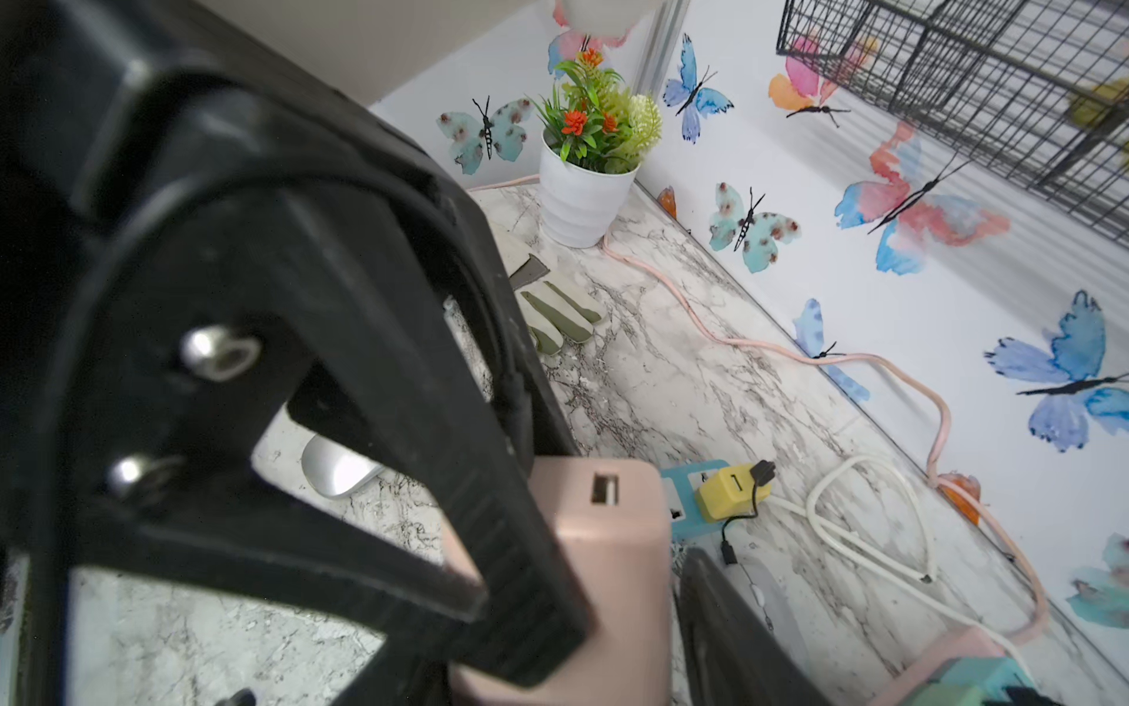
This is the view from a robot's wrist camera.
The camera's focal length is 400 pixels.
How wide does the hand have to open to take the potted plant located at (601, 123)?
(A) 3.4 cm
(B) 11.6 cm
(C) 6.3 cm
B
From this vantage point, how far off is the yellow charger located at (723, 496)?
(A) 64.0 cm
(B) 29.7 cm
B
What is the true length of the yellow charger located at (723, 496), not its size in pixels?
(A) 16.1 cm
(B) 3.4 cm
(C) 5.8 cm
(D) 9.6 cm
C
